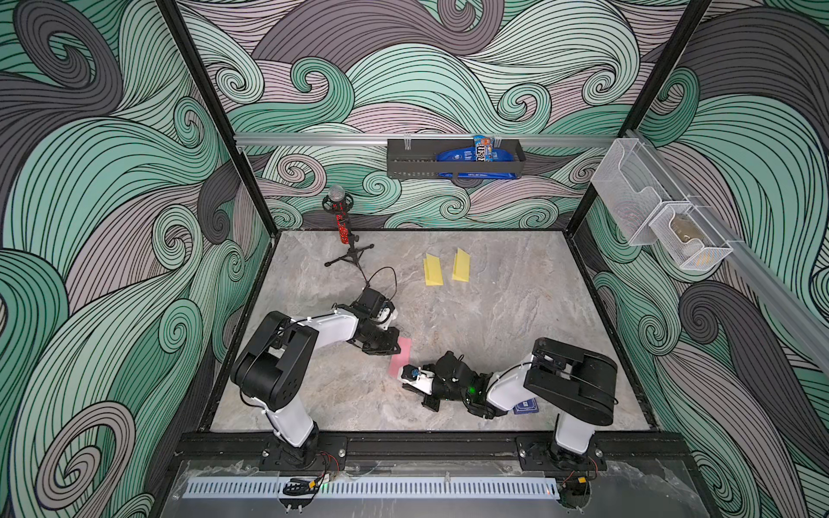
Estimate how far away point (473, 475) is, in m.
0.727
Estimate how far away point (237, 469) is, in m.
0.724
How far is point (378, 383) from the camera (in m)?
0.859
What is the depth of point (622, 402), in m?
0.825
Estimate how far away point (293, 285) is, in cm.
107.0
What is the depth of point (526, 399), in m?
0.576
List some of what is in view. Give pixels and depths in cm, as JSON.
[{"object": "black tripod mic stand", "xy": [341, 203], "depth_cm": 97.9}, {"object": "white perforated cable duct", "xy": [197, 487], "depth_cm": 70.5}, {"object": "black base rail", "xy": [187, 451], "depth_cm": 76.0}]
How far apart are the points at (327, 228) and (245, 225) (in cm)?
29.6
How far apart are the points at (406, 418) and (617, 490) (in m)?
0.495
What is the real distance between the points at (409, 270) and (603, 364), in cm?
69.9
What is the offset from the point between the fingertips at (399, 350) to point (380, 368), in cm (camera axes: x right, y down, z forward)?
-5.3, 4.3, -3.1
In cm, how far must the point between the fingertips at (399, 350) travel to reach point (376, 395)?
13.5
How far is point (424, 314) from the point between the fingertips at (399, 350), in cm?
14.6
